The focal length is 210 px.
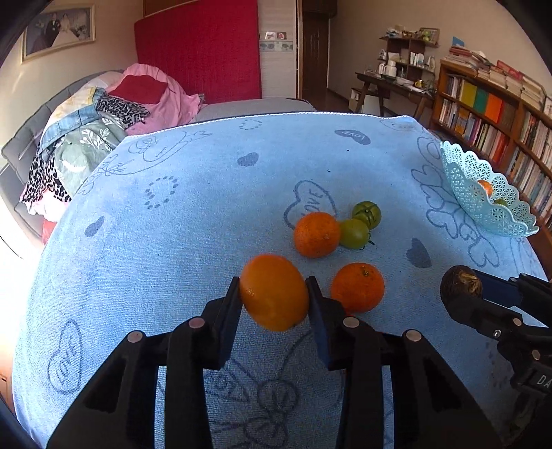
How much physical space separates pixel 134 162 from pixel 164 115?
1163mm

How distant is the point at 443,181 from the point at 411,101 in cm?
157.6

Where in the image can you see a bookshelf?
[490,117]

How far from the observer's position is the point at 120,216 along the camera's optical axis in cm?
21.5

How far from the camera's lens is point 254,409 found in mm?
98

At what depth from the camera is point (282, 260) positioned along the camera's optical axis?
113 millimetres

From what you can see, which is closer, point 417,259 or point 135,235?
point 417,259

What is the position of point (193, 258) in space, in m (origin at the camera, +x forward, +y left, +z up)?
(0.178, 0.072, -0.027)

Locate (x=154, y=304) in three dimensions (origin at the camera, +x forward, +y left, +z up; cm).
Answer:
(14.4, 9.6, -6.1)

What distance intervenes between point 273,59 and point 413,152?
3131 millimetres

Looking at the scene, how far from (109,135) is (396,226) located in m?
1.060

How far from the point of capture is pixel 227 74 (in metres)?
2.232

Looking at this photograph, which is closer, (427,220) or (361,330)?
(361,330)

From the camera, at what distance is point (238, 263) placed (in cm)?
17.6

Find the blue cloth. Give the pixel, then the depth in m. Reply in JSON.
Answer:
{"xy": [173, 242], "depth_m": 0.189}

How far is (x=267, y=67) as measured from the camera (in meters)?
2.458

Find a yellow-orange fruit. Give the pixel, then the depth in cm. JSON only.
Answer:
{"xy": [274, 292], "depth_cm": 9.9}

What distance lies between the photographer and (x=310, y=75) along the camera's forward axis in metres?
4.100

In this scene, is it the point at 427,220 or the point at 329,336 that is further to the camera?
the point at 427,220

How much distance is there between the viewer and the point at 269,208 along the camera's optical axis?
0.223m

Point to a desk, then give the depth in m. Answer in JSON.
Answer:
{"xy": [390, 86], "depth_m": 1.413}
